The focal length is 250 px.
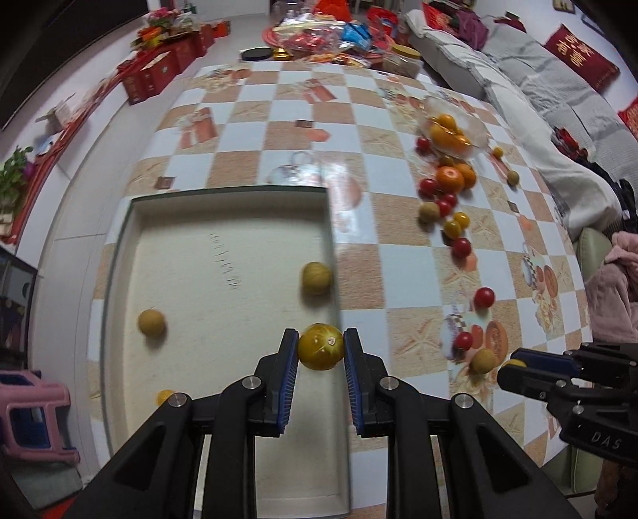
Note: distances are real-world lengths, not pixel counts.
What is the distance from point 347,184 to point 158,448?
0.279m

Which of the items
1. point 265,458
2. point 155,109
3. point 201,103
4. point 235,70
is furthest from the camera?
point 155,109

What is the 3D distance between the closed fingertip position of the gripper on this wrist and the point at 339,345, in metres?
0.019

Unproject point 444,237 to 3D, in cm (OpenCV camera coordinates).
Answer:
(14.1, -4.0, 25.6)

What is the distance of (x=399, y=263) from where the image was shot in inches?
9.37

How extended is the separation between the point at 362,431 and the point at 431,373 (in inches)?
6.66

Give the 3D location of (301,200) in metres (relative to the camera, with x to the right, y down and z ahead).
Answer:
(-0.019, -0.070, 0.231)

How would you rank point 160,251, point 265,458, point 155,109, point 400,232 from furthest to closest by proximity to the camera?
1. point 155,109
2. point 400,232
3. point 160,251
4. point 265,458

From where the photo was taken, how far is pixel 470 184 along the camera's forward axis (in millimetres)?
272

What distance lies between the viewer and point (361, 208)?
257 millimetres

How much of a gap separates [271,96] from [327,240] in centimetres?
28.7

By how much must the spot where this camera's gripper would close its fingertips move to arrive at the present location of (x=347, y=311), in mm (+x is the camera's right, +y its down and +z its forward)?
(23, 0, 86)

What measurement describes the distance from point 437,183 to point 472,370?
0.729ft

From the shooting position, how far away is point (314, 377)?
0.191m

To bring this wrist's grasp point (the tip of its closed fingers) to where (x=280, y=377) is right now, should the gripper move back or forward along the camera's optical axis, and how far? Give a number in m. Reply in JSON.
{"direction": "back", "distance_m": 0.047}

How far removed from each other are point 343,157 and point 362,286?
0.543 feet

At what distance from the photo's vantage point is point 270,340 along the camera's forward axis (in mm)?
196

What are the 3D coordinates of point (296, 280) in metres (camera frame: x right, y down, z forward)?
(-0.022, 0.007, 0.218)

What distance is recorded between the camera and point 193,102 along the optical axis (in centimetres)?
30.2

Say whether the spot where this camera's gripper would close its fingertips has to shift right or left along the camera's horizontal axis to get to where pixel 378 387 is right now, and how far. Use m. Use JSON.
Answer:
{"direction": "right", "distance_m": 0.020}

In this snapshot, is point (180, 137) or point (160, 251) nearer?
point (160, 251)

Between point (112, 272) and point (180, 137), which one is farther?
point (180, 137)

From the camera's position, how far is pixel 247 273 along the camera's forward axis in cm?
21.4

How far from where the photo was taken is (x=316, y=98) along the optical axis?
0.331m

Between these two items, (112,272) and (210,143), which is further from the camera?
(210,143)

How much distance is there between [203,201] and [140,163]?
6.29 inches

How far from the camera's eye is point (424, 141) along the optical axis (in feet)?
0.961
